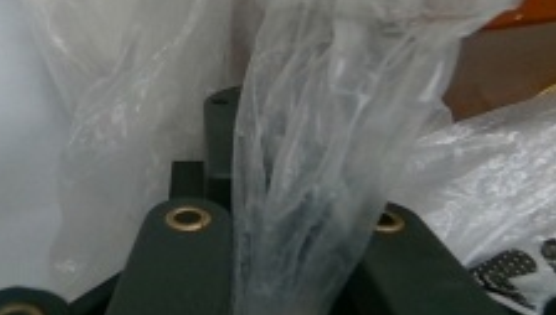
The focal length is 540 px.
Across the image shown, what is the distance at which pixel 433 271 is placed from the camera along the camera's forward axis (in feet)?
0.22

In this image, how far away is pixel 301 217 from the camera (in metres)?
0.07

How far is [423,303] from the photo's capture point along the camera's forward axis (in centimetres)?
6.3

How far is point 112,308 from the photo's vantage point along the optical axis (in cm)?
5.6

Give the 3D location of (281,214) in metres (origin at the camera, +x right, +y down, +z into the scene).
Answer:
(0.000, 0.007, 0.074)

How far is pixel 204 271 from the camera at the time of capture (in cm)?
6.3

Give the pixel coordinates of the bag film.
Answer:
(318, 55)

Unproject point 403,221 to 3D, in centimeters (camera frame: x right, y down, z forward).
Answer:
(1.6, 0.8, 7.7)

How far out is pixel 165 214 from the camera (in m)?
0.07

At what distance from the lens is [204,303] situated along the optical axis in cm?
5.8

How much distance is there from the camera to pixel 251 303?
0.245ft
